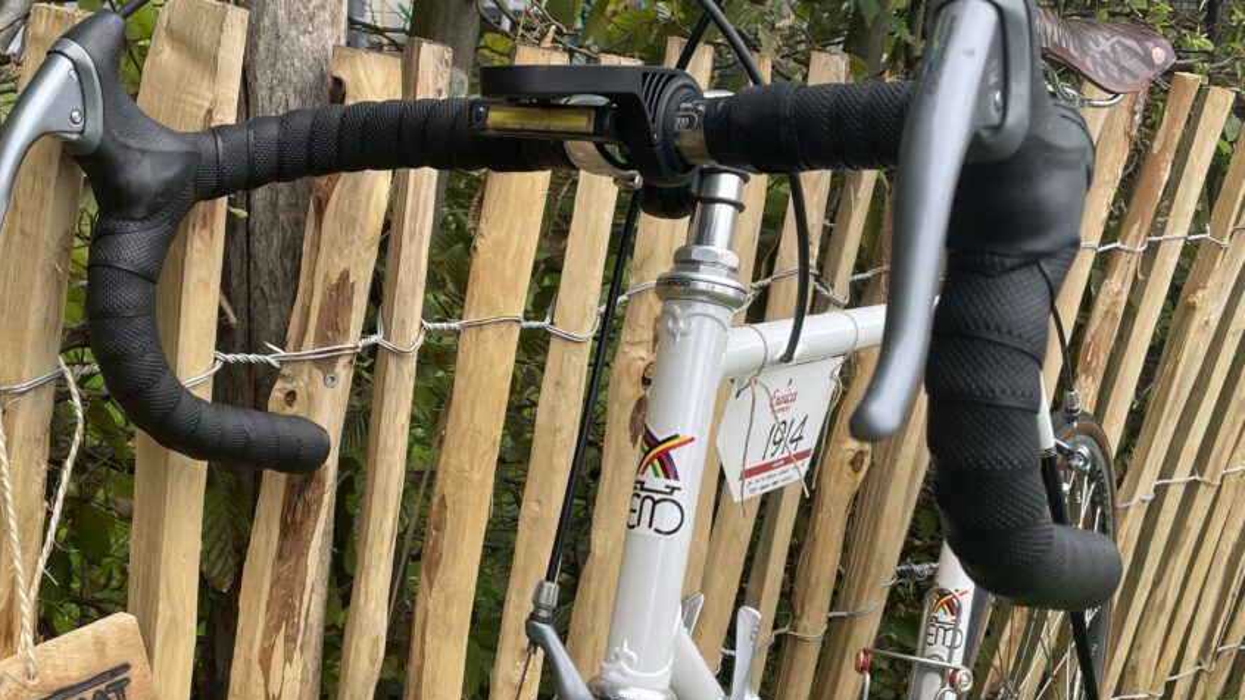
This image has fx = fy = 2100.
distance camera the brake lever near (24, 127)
32 inches

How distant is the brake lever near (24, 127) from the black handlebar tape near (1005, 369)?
15 inches

